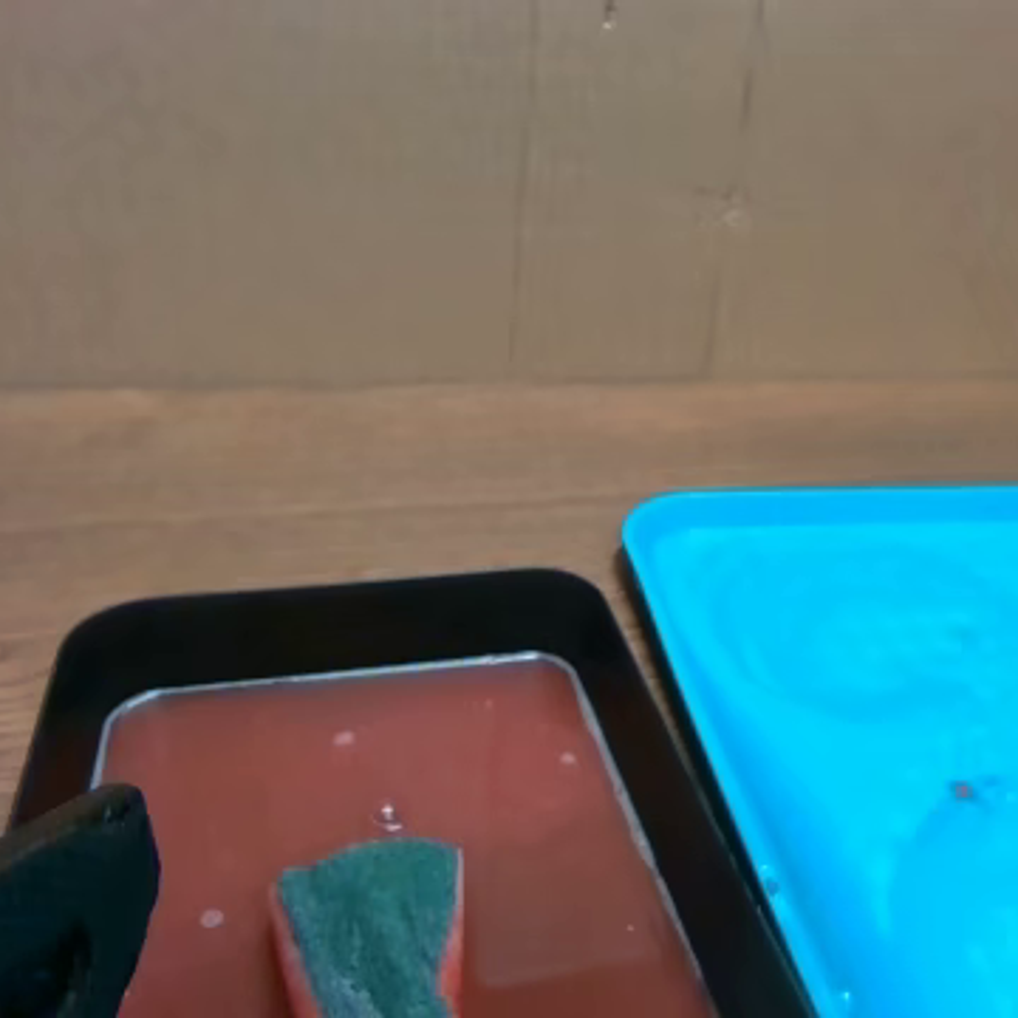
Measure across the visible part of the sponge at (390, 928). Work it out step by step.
Physical size ≈ 4.8 cm
Endpoints: (275, 928), (459, 928)
Size in pixels = 459 - 275 = 184 px
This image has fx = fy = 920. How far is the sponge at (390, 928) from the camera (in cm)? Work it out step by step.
Depth = focal length · physical size / size in pixels = 920 · 4.8 / 184 = 24.0 cm
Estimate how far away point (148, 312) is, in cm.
54.9
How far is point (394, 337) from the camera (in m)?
0.599
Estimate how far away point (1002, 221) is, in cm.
68.1
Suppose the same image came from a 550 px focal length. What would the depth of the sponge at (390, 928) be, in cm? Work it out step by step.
Depth = focal length · physical size / size in pixels = 550 · 4.8 / 184 = 14.3 cm
